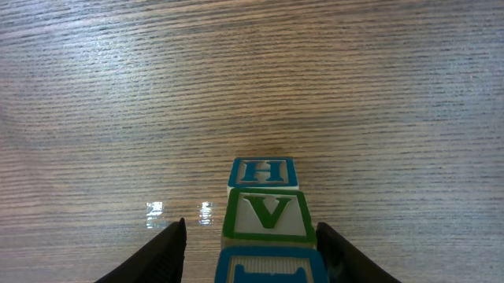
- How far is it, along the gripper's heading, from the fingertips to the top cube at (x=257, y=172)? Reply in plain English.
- The top cube at (x=257, y=172): 0.9 inches.
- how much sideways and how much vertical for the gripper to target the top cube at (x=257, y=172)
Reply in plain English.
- I'd say 0.1 inches to the right and 0.5 inches up.
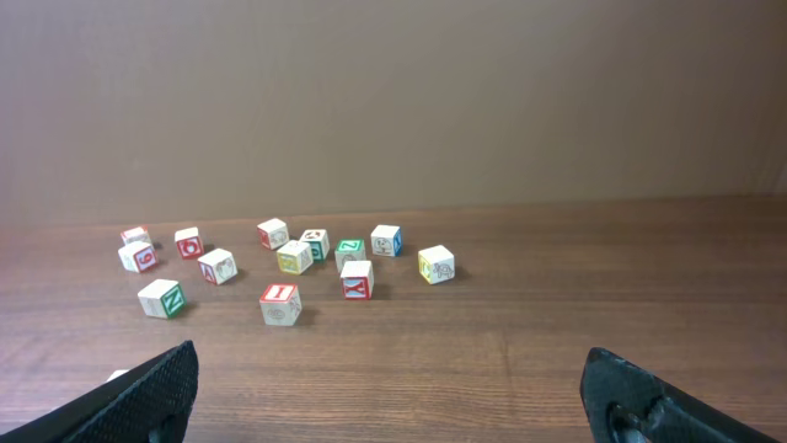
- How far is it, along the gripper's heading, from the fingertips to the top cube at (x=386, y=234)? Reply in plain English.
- The top cube at (x=386, y=234): 14.8 inches.
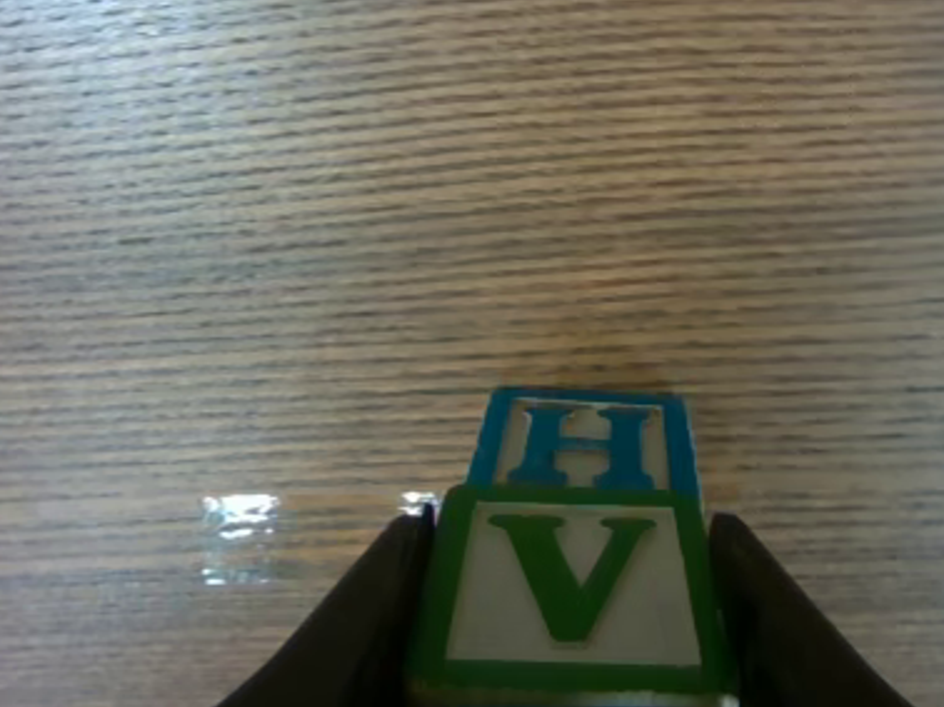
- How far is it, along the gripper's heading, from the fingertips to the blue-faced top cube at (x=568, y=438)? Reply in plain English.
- The blue-faced top cube at (x=568, y=438): 0.6 inches.
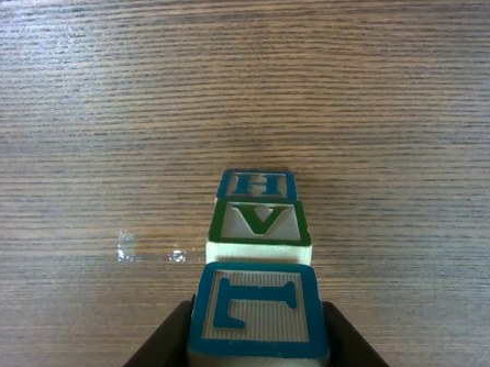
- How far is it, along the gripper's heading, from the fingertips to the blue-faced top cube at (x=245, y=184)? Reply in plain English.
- The blue-faced top cube at (x=245, y=184): 2.1 inches.
